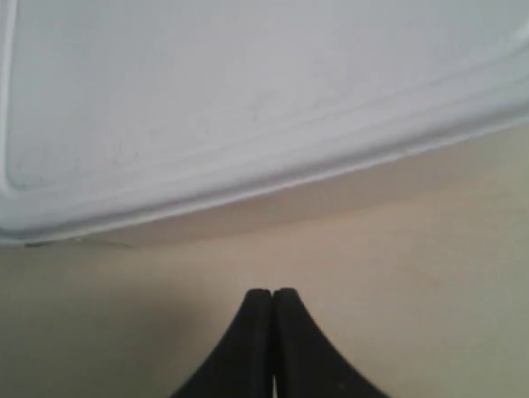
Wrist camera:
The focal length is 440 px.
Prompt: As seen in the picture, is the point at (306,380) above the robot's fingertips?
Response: no

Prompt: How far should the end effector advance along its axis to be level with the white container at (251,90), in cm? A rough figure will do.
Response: 3 centimetres

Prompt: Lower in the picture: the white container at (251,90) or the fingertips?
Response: the fingertips

